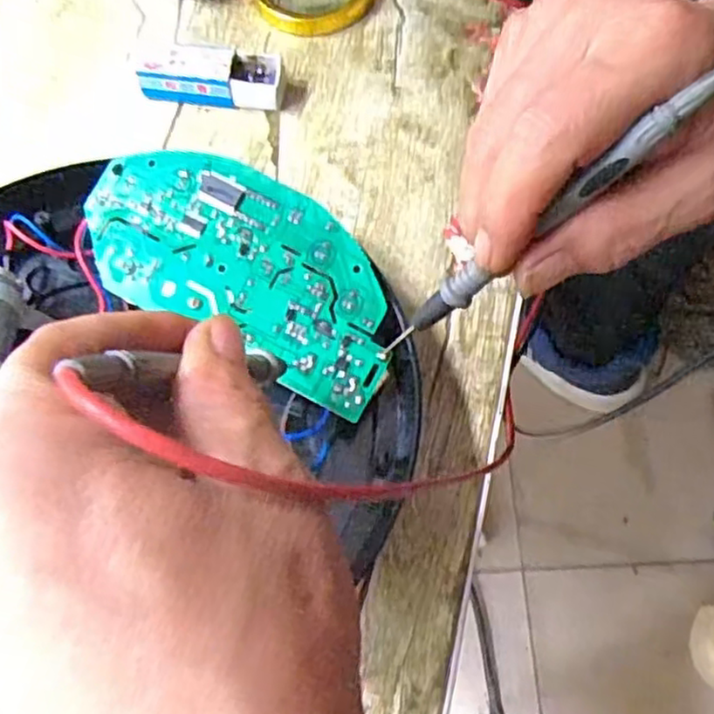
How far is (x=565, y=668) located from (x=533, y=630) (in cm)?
4.6

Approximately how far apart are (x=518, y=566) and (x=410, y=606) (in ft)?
1.603

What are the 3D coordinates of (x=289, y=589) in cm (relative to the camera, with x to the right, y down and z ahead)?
(-1.2, 4.0, 11.8)

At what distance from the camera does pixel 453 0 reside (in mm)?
377

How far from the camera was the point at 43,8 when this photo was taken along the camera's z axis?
39.4 centimetres

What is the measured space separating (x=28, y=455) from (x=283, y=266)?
0.594 feet

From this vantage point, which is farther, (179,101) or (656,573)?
(656,573)

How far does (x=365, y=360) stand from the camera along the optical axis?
0.914 ft

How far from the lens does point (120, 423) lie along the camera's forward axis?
0.118 metres

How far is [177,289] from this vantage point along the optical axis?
28.7cm

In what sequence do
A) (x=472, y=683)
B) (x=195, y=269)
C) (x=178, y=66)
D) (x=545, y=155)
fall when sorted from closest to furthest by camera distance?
1. (x=545, y=155)
2. (x=195, y=269)
3. (x=178, y=66)
4. (x=472, y=683)

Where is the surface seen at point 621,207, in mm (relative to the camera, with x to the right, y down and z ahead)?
(84, -48, 219)

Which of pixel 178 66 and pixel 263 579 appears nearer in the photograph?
pixel 263 579

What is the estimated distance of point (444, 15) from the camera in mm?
377

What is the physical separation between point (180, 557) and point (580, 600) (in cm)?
70.5

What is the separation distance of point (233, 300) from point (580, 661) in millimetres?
606

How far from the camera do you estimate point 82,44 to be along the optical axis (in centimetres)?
38.0

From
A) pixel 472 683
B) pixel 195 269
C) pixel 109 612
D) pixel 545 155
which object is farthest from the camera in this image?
pixel 472 683

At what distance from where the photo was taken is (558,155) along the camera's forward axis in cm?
19.8

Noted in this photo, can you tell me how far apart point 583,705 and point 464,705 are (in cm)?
11.9

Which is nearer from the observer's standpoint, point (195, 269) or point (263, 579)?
point (263, 579)

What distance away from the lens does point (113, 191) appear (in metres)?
0.293

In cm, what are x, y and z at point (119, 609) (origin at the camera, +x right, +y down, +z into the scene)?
(-3.6, 3.8, 10.4)
